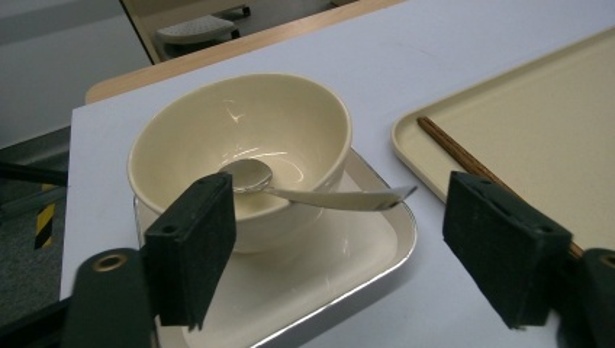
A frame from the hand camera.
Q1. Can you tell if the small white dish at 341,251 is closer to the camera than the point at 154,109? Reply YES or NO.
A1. YES.

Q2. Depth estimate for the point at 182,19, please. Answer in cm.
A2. The point at 182,19 sits about 123.2 cm away.

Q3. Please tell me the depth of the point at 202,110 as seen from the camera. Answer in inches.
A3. The depth is 8.2 in.

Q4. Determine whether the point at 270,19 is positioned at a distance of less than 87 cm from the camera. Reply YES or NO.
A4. NO.

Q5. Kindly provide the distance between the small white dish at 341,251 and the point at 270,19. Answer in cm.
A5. Somewhere around 198.5 cm.

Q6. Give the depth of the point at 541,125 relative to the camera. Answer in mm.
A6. The point at 541,125 sits about 243 mm away.

